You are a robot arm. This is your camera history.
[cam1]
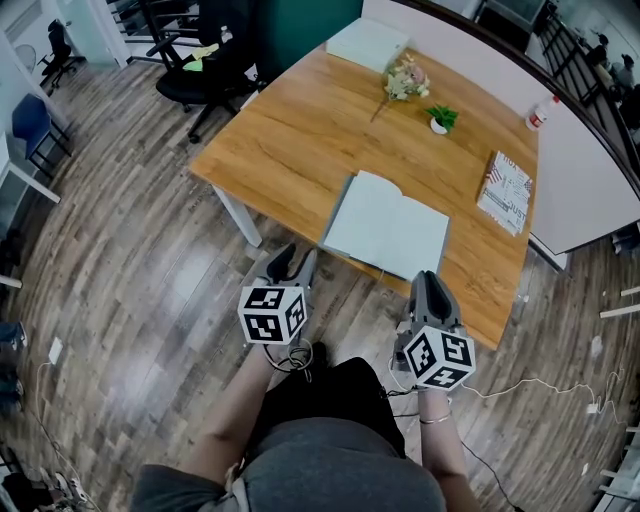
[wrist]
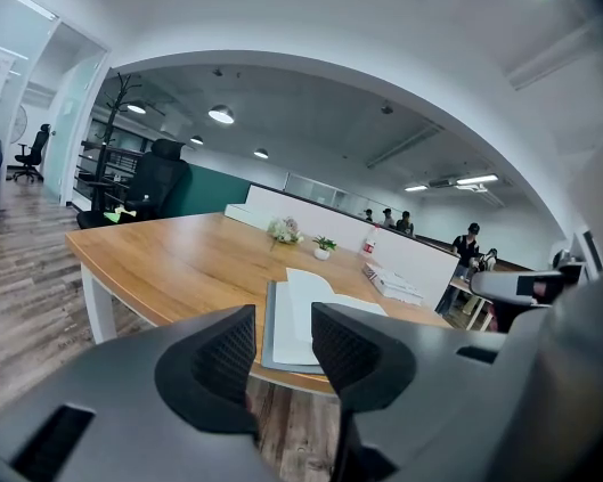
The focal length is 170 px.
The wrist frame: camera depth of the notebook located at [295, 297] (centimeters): 28
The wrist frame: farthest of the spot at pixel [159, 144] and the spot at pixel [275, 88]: spot at pixel [275, 88]
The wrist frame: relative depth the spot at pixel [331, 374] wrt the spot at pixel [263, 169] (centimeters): -473
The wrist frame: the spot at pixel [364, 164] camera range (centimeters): 493
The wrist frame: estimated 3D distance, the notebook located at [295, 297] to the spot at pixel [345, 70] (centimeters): 167
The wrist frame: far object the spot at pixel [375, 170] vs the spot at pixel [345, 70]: spot at pixel [375, 170]
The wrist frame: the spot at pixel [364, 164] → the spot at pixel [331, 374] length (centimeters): 575
